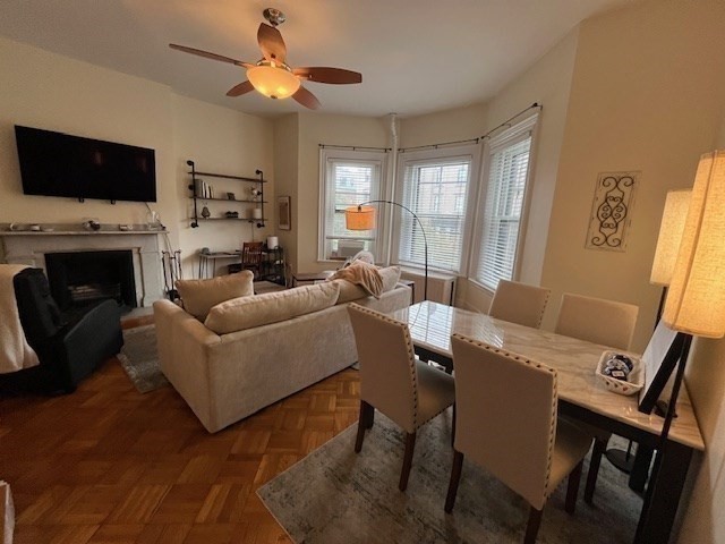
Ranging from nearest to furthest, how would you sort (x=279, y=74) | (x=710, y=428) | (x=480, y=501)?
1. (x=710, y=428)
2. (x=480, y=501)
3. (x=279, y=74)

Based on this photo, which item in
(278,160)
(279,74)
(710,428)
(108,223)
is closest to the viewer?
(710,428)

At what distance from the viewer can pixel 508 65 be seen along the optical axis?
296 cm

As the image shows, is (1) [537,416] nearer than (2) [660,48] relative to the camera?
Yes

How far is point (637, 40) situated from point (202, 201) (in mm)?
5064

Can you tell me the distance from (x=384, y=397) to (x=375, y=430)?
0.56 metres

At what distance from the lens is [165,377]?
2410 mm

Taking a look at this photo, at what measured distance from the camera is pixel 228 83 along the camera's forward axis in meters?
3.72

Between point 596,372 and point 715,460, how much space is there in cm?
44

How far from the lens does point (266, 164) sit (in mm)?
5223

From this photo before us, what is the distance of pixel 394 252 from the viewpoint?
500cm

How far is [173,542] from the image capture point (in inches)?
49.6

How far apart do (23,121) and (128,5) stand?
1958 mm

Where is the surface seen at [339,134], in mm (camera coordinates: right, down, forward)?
(-366, -2169, 4734)

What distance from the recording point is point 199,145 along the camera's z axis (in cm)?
448

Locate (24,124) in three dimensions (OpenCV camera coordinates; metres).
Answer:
(-3.51, -1.53, 3.12)

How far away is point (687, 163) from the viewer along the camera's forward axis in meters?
2.00

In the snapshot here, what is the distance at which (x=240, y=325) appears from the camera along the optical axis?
1799mm

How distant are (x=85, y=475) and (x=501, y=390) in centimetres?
208

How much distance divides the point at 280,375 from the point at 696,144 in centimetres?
315

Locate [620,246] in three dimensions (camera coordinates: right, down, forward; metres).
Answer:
(1.95, -0.19, 2.27)

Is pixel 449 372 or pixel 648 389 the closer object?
pixel 648 389

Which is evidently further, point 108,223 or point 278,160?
point 278,160
